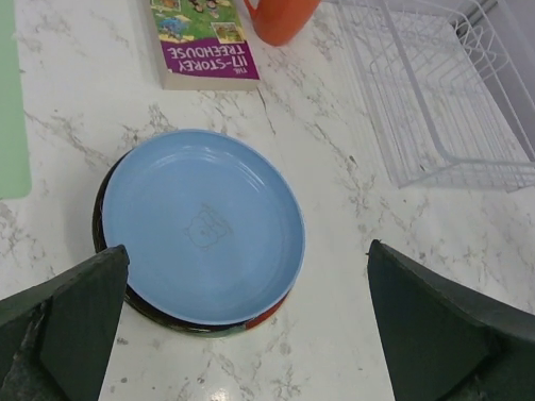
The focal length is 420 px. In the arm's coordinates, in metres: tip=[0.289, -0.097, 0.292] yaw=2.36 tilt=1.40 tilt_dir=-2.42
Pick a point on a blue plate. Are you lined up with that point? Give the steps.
Blue plate: pixel (205, 216)
Spot straight below the gripper: (145, 364)
Offset right in the image: about 0.038 m
Offset up in the image: about 0.136 m
Image right, in the arm's axes = (cos(yaw), sin(yaw)) = (cos(2.36), sin(2.36)) = (-0.710, 0.704)
Image up, in the arm's axes = (-sin(yaw), cos(yaw)) = (-0.704, -0.710)
Move = offset right * image right + offset up * image up = 0.038 * (-0.710, 0.704) + 0.136 * (-0.704, -0.710) = (-0.123, -0.070) m
Target = tip + move = (0.289, -0.097) + (-0.123, -0.070) = (0.166, -0.167) m
Length of the move = sqrt((-0.123)^2 + (-0.070)^2) = 0.142 m
Lined up (within 0.02 m)? 0.142 >= 0.02, so no
